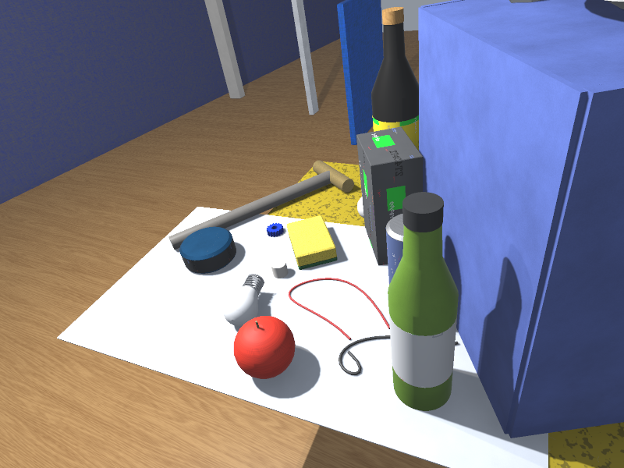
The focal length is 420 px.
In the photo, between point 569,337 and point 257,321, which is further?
point 257,321

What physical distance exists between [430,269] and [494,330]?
102 millimetres

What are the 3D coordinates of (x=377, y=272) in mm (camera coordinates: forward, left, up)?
(603, -93, -55)

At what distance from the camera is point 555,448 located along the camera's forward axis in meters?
0.382

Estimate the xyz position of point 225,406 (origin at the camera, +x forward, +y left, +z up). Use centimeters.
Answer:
(121.8, 25.1, -49.8)

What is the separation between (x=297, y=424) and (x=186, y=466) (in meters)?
0.304

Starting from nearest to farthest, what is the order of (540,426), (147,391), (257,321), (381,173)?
1. (540,426)
2. (257,321)
3. (381,173)
4. (147,391)

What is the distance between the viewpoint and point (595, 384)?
0.352 metres

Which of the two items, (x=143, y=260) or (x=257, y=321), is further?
(x=143, y=260)

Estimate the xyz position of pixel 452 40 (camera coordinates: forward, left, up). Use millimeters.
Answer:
(370, -123, 169)

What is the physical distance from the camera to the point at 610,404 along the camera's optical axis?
1.218 ft

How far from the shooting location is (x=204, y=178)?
2441 millimetres

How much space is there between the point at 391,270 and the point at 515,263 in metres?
0.180

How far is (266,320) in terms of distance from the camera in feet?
1.557

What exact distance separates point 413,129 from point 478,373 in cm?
38.1

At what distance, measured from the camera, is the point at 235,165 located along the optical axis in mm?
2515

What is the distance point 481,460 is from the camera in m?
0.382

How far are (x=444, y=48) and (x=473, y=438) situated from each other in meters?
0.365

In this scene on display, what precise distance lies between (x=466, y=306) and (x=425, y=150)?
0.626 feet

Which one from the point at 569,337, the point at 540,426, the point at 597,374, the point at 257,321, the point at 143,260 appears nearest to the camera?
the point at 569,337

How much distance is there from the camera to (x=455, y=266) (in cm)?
46.6

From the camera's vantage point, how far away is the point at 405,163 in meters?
0.522

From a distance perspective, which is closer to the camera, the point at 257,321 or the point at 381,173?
the point at 257,321
